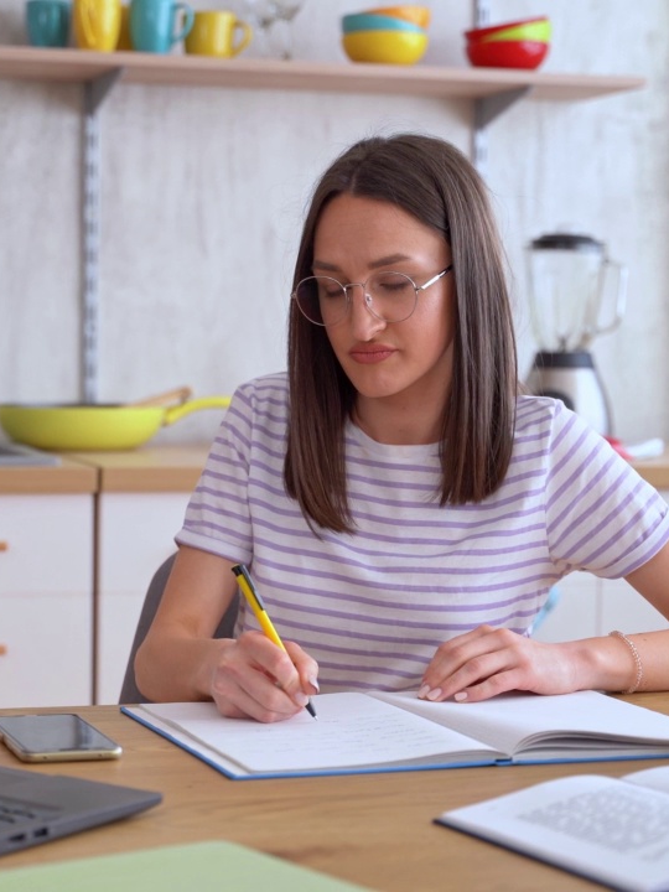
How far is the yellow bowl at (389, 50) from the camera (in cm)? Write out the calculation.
Edges: (341, 44), (427, 47)
True size ~ 17.6 cm
Size in pixels = sqrt((427 - 341)**2 + (47 - 44)**2) = 86 px
Focal length ~ 1550 px
Distance = focal length * true size / size in pixels = 1550 * 17.6 / 86 = 317.2 cm
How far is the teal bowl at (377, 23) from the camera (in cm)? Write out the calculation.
Edges: (341, 30), (423, 29)
True size ~ 16.7 cm
Size in pixels = sqrt((423 - 341)**2 + (30 - 29)**2) = 82 px
Distance = focal length * true size / size in pixels = 1550 * 16.7 / 82 = 315.7 cm
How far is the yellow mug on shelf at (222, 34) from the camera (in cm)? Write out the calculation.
Edges: (185, 36), (252, 36)
True size ~ 13.6 cm
Size in pixels = 252 - 185 = 67 px
Distance = focal length * true size / size in pixels = 1550 * 13.6 / 67 = 314.6 cm
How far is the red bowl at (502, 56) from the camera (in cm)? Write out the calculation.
Edges: (466, 52), (546, 56)
True size ~ 16.8 cm
Size in pixels = sqrt((546 - 466)**2 + (56 - 52)**2) = 80 px
Distance = focal length * true size / size in pixels = 1550 * 16.8 / 80 = 325.5 cm
